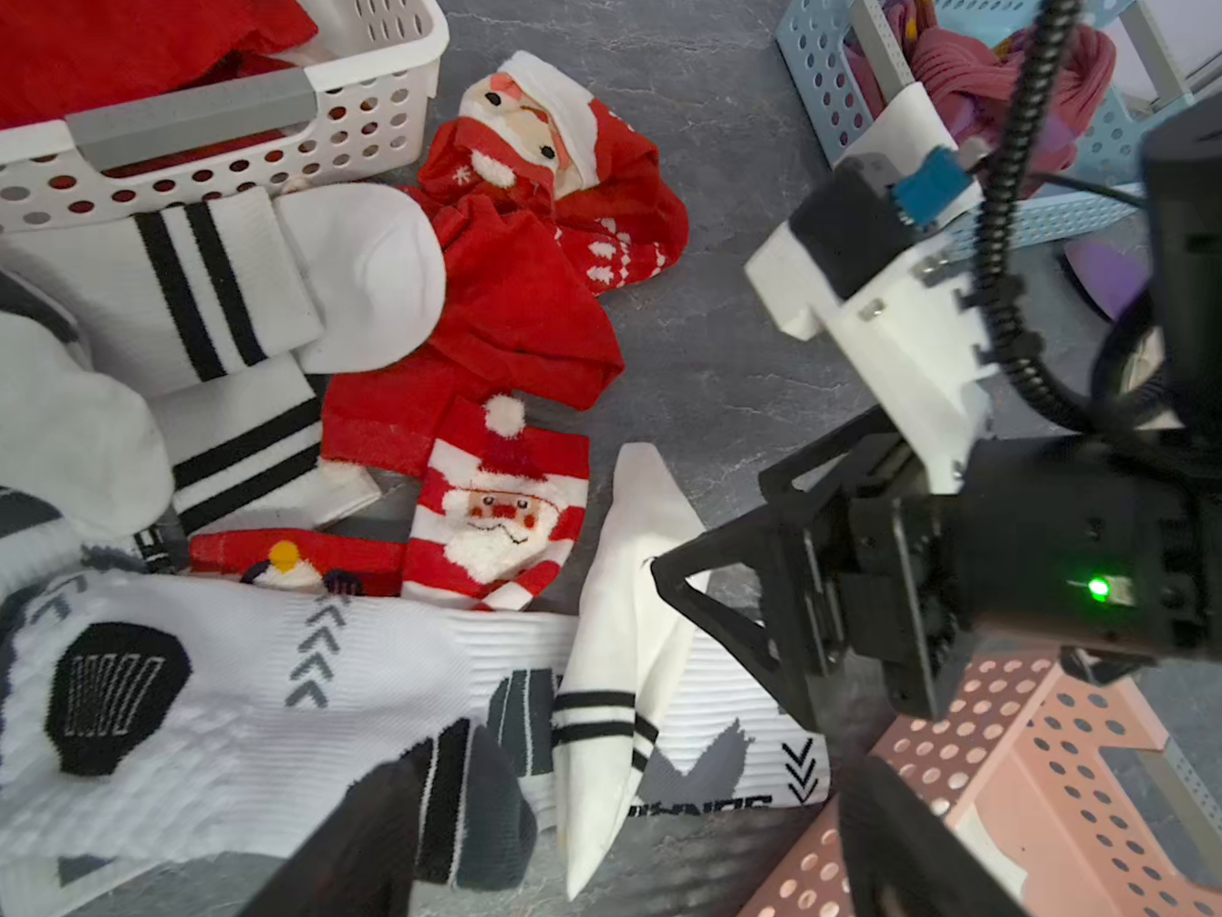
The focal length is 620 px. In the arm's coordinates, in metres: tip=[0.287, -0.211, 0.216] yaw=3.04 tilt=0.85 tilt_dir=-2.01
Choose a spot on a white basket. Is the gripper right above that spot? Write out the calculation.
White basket: at (9, 180)
Where the gripper would land: (470, 719)
Offset right in the picture ≈ -0.173 m
Offset up in the picture ≈ 0.168 m
Picture right, in the arm's axes = (cos(yaw), sin(yaw)) = (cos(3.04), sin(3.04)) = (-0.995, 0.101)
Picture up, in the arm's axes = (-sin(yaw), cos(yaw)) = (-0.101, -0.995)
Move = offset right × picture right + offset up × picture up = -0.173 × (-0.995, 0.101) + 0.168 × (-0.101, -0.995) = (0.155, -0.185) m
Goal = tip + move = (0.287, -0.211) + (0.155, -0.185) = (0.442, -0.396) m
Distance to move = √(0.155² + (-0.185)²) = 0.241 m
Lined up (within 0.02 m)? 0.241 ≥ 0.02, so no
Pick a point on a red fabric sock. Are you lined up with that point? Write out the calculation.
Red fabric sock: at (271, 557)
Where the gripper would land: (470, 719)
Offset right in the picture ≈ -0.080 m
Offset up in the picture ≈ 0.057 m
Picture right, in the arm's axes = (cos(yaw), sin(yaw)) = (cos(3.04), sin(3.04)) = (-0.995, 0.101)
Picture up, in the arm's axes = (-sin(yaw), cos(yaw)) = (-0.101, -0.995)
Move = offset right × picture right + offset up × picture up = -0.080 × (-0.995, 0.101) + 0.057 × (-0.101, -0.995) = (0.074, -0.065) m
Goal = tip + move = (0.287, -0.211) + (0.074, -0.065) = (0.361, -0.276) m
Distance to move = √(0.074² + (-0.065)²) = 0.098 m
Lined up (within 0.02 m)? 0.098 ≥ 0.02, so no
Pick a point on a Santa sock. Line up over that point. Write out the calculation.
Santa sock: at (508, 473)
Where the gripper would land: (470, 719)
Offset right in the picture ≈ 0.015 m
Offset up in the picture ≈ 0.101 m
Picture right, in the arm's axes = (cos(yaw), sin(yaw)) = (cos(3.04), sin(3.04)) = (-0.995, 0.101)
Picture up, in the arm's axes = (-sin(yaw), cos(yaw)) = (-0.101, -0.995)
Move = offset right × picture right + offset up × picture up = 0.015 × (-0.995, 0.101) + 0.101 × (-0.101, -0.995) = (-0.025, -0.099) m
Goal = tip + move = (0.287, -0.211) + (-0.025, -0.099) = (0.262, -0.310) m
Distance to move = √((-0.025)² + (-0.099)²) = 0.102 m
Lined up before moving (within 0.02 m)? 0.102 ≥ 0.02, so no
